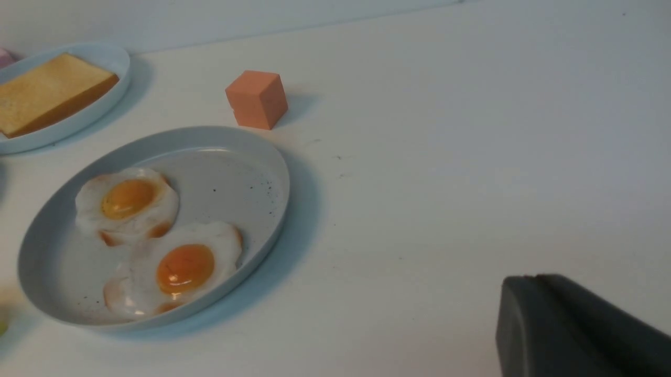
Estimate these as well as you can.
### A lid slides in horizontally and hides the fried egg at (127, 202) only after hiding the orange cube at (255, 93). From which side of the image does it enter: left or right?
Right.

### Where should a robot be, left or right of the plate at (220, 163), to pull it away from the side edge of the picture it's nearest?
Right.

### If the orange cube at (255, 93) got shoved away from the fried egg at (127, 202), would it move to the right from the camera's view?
Yes.

